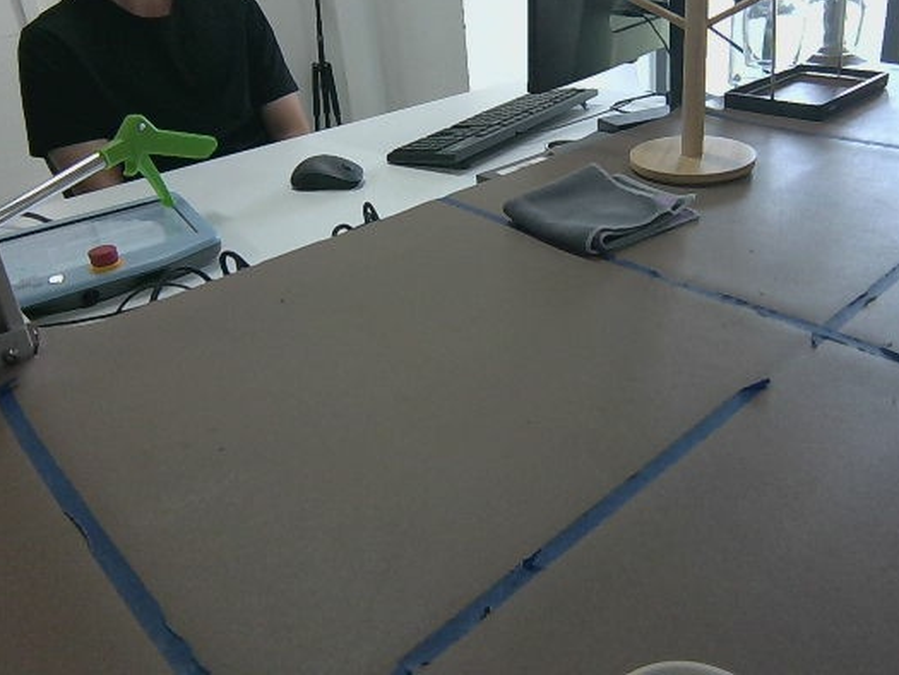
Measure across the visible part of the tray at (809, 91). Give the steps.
True span ~ 19.5 cm
Edges: (726, 92), (877, 92)
Apparent span = 877 - 726 = 151 px
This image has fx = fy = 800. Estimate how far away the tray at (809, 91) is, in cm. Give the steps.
Distance from the camera = focal length * true span / apparent span = 800 * 19.5 / 151 = 103.3 cm
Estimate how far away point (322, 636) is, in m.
0.322
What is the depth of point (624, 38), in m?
1.131
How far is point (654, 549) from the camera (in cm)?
35.4
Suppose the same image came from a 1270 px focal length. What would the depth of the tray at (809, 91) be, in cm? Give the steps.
Distance from the camera = focal length * true span / apparent span = 1270 * 19.5 / 151 = 164.0 cm
